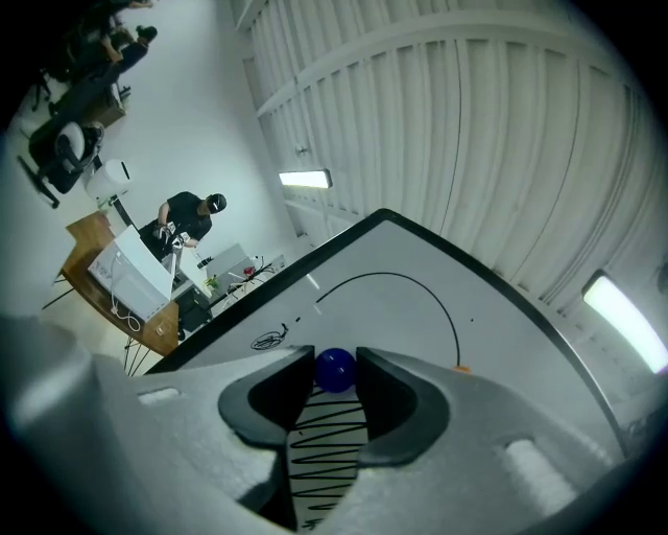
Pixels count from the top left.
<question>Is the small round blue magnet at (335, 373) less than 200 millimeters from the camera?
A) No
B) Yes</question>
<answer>B</answer>
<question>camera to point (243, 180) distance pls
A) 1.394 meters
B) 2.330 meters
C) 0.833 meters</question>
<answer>B</answer>
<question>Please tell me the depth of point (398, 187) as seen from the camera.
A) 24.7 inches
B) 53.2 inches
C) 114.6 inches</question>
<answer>B</answer>
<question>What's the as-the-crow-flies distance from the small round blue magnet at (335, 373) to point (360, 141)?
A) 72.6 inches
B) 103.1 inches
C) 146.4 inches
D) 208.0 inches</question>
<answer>A</answer>
